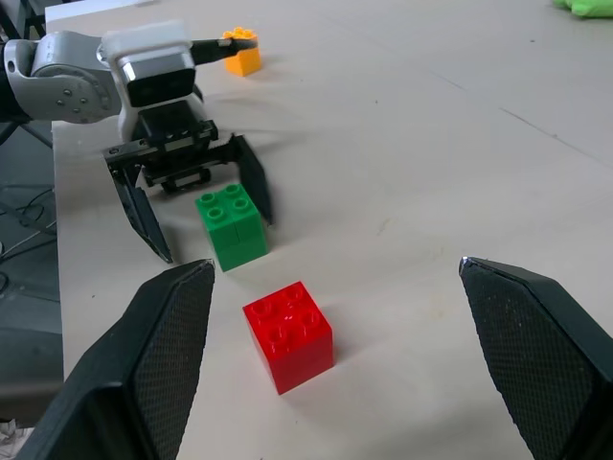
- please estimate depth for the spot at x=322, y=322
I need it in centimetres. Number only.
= 16.0
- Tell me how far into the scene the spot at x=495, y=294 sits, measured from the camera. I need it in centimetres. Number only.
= 8.5
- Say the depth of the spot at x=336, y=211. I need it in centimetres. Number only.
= 25.3
